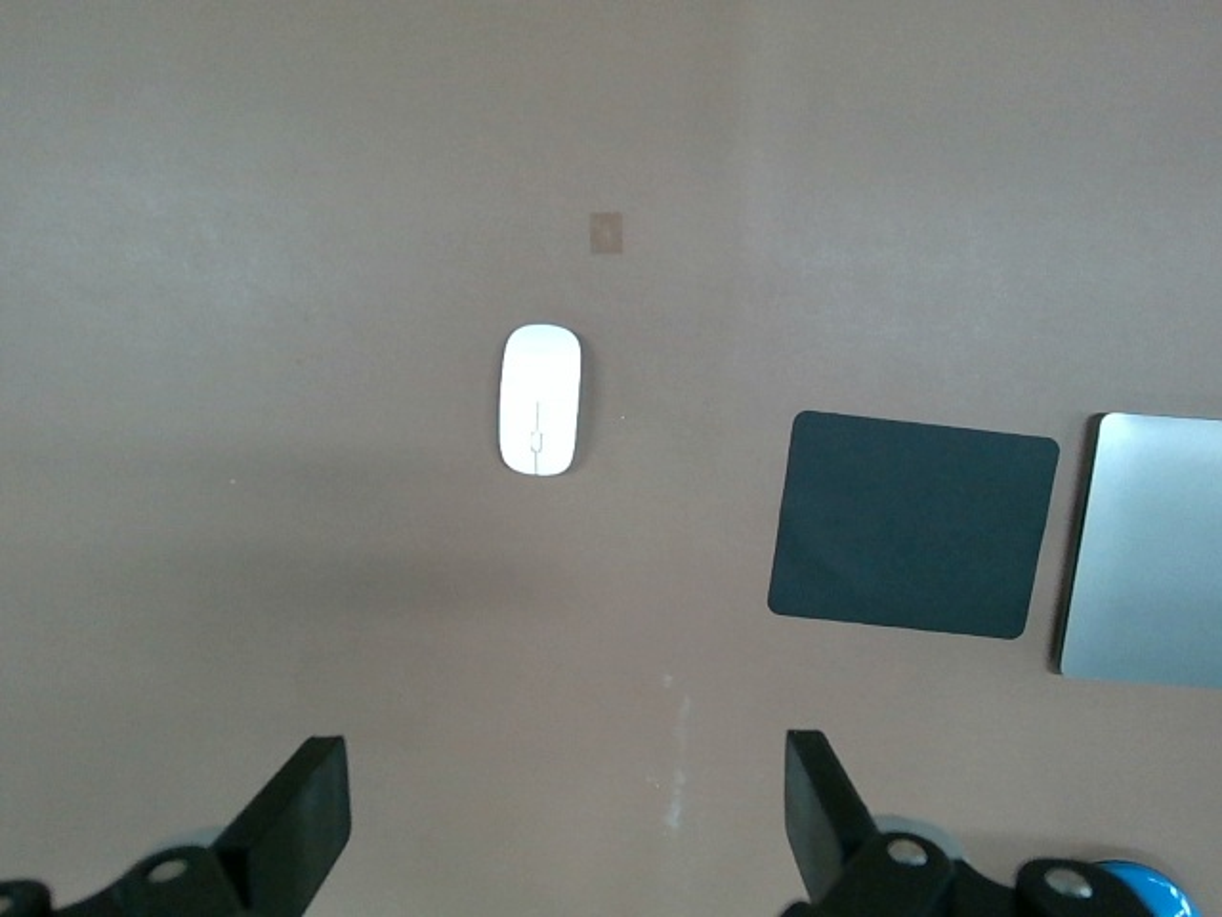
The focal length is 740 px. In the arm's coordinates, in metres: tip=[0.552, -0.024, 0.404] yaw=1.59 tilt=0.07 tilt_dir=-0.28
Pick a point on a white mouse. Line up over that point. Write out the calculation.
White mouse: at (541, 371)
Spot straight below the gripper: (615, 462)
Offset right in the picture ≈ -0.054 m
Offset up in the picture ≈ 0.071 m
Picture right, in the arm's axes = (cos(yaw), sin(yaw)) = (cos(1.59), sin(1.59)) = (-0.019, 1.000)
Picture up, in the arm's axes = (-sin(yaw), cos(yaw)) = (-1.000, -0.019)
Move = offset right × picture right + offset up × picture up = -0.054 × (-0.019, 1.000) + 0.071 × (-1.000, -0.019) = (-0.070, -0.055) m
Goal = tip + move = (0.552, -0.024) + (-0.070, -0.055) = (0.482, -0.079) m
Distance to move = √((-0.070)² + (-0.055)²) = 0.089 m
Lined up already (within 0.02 m)? 0.089 ≥ 0.02, so no
